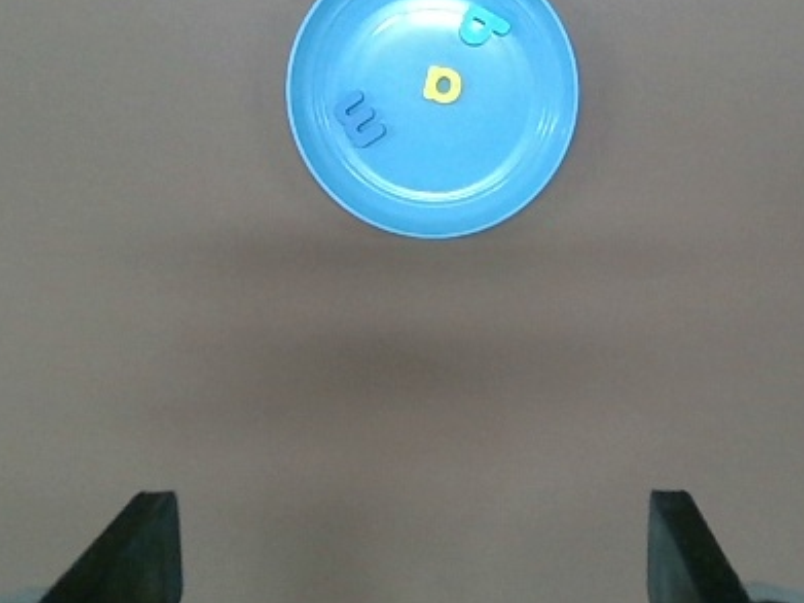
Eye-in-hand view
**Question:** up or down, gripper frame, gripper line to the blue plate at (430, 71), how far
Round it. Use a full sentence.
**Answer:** In the gripper frame, the vertical correction needed to align with the blue plate at (430, 71) is 12 centimetres up.

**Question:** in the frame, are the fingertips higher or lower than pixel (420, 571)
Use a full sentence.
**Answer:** The fingertips are higher in the frame.

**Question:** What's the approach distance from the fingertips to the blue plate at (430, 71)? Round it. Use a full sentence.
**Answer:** Depth-wise, along the approach, the blue plate at (430, 71) lies in front of the fingers by 40 centimetres.

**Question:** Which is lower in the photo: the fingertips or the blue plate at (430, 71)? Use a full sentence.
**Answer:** The fingertips are lower in the photo.

